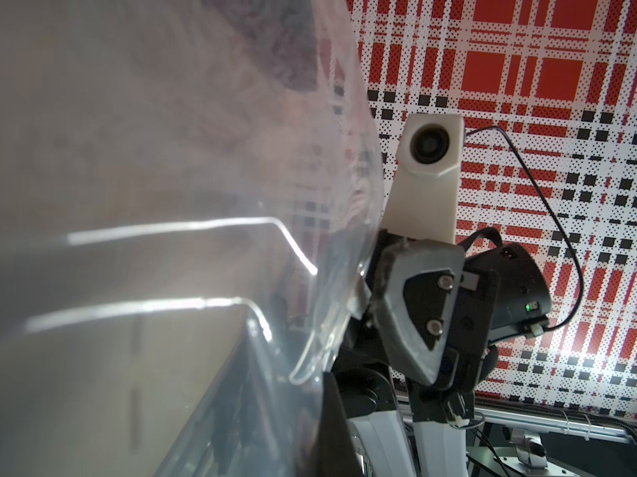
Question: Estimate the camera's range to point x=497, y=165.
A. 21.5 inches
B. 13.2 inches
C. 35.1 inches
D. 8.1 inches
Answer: A. 21.5 inches

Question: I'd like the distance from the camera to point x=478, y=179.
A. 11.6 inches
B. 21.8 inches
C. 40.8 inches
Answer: B. 21.8 inches

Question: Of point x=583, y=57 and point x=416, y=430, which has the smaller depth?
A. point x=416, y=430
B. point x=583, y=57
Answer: A. point x=416, y=430

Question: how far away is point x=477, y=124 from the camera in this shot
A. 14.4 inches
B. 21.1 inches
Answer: B. 21.1 inches

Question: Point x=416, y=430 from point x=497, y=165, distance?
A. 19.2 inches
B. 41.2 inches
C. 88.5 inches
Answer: A. 19.2 inches

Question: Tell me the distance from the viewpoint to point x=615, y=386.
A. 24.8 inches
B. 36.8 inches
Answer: A. 24.8 inches

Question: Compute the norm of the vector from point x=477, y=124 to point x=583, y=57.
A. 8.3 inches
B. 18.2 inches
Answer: A. 8.3 inches

